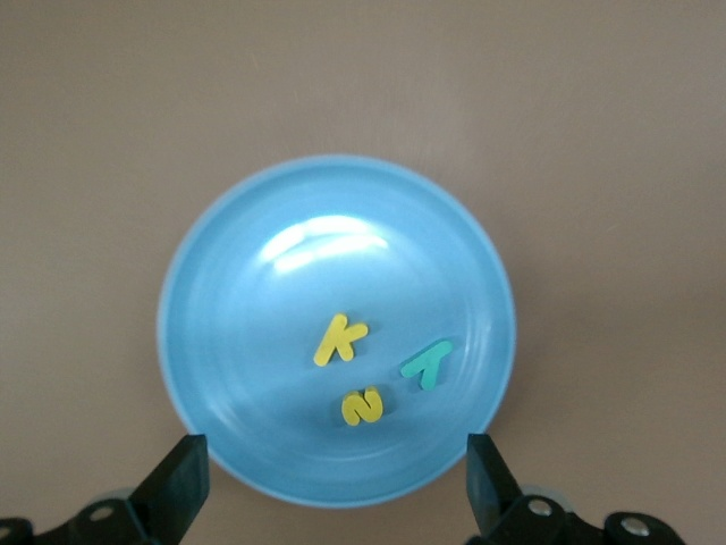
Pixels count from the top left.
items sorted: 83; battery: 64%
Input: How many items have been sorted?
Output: 83 items
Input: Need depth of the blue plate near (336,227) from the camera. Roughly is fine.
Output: 26cm.
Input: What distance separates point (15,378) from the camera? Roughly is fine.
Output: 26cm.
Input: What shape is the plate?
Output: Round
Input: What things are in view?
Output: A blue plate, two yellow letters, a teal letter and two dark gripper fingers are in view.
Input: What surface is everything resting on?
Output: It is resting on a plain brownish-beige surface.
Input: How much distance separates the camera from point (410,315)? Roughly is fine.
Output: 26cm.
